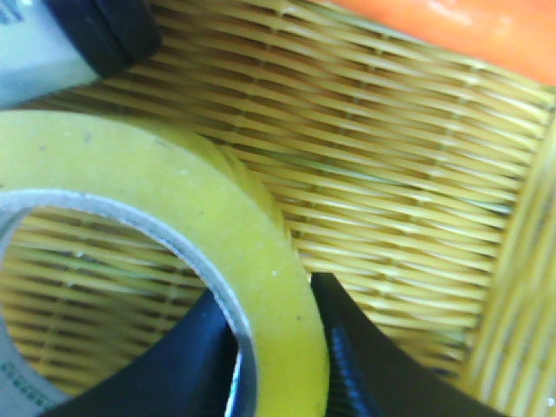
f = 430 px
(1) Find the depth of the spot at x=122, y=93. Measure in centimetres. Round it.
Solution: The camera is 14 centimetres from the spot at x=122, y=93.
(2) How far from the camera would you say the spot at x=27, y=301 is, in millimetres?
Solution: It's 147 millimetres away.
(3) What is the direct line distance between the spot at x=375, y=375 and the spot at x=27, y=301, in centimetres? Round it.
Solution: Around 13 centimetres, point to point.
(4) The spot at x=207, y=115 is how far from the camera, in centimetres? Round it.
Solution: It's about 14 centimetres away.
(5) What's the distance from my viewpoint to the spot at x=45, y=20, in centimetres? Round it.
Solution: Somewhere near 9 centimetres.
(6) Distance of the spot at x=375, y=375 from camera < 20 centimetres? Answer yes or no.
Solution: Yes.
